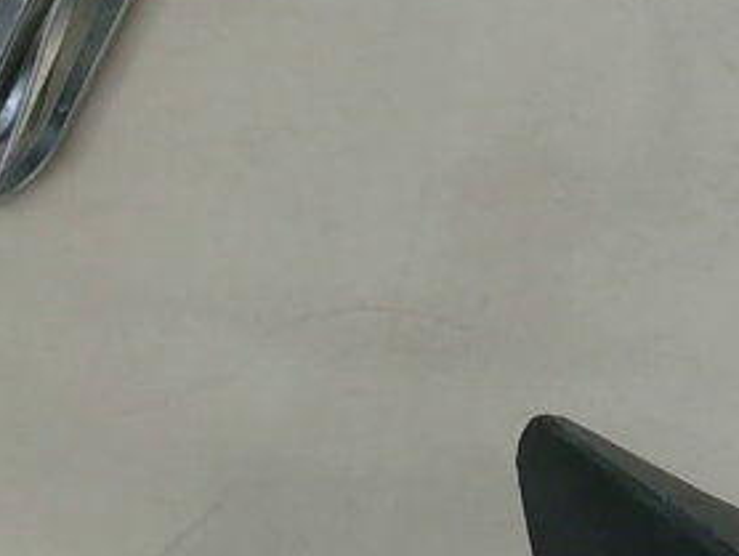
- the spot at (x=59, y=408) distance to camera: 0.309 m
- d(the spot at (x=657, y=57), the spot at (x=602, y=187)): 0.036 m
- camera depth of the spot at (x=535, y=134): 0.291 m
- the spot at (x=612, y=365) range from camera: 0.287 m
